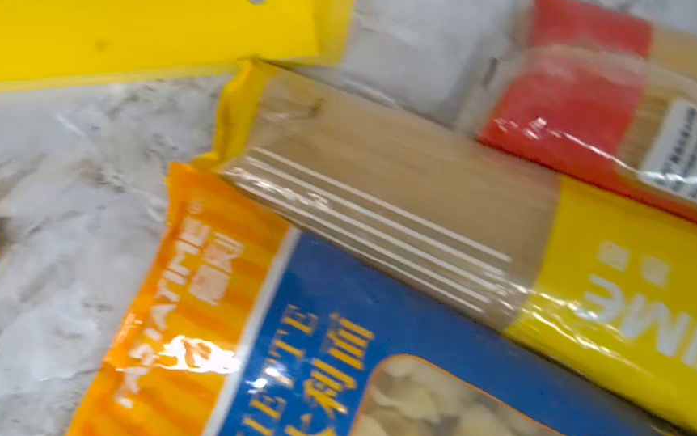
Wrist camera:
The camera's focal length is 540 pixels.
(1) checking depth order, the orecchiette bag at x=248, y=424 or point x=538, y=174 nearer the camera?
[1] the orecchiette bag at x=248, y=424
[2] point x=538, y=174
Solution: 1
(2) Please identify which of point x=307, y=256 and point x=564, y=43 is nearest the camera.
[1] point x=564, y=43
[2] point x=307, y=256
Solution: 2
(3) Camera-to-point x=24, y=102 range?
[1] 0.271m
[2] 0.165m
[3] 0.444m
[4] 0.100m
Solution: 1
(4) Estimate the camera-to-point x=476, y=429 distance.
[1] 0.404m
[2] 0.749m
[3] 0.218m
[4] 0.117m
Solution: 3
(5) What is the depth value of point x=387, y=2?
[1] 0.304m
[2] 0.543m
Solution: 1
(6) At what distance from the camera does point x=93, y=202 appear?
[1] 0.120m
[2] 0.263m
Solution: 2
